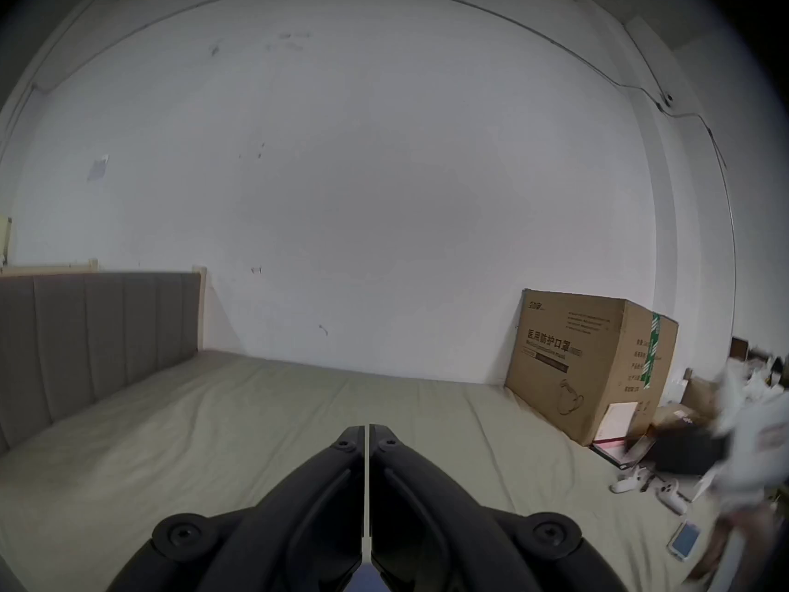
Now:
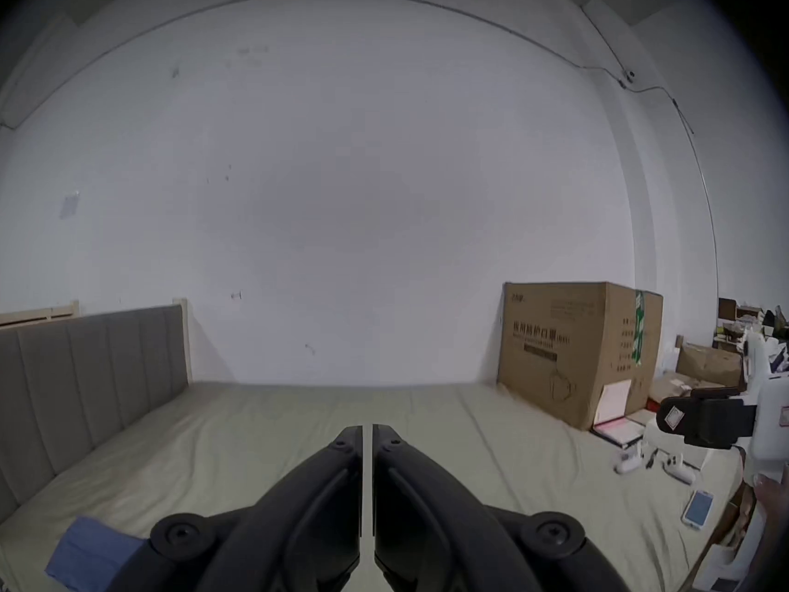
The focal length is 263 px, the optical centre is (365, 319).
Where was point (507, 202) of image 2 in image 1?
[535, 209]
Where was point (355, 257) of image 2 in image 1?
[379, 244]
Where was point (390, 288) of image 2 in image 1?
[410, 279]
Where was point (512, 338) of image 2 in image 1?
[525, 345]
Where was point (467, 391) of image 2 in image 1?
[474, 391]
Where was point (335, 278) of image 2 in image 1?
[356, 263]
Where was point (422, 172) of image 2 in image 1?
[454, 168]
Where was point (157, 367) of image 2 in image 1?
[169, 330]
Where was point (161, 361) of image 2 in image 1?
[174, 325]
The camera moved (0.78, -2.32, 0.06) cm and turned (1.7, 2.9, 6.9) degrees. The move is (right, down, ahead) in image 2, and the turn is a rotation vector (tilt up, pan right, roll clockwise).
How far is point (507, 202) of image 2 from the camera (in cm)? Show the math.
Same point in image 1: (535, 209)
Lens distortion: too large to triangulate
Depth by eye ≈ 114.5 cm
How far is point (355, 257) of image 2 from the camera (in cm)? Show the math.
Same point in image 1: (379, 244)
Lens distortion: small
With the camera's turn undone = (379, 244) rotated by (-1.7, -2.9, -6.9) degrees = (357, 252)
Disparity in y = 252 - 257 = -5 px, too small to triangulate
Depth by eye ≈ 109.8 cm
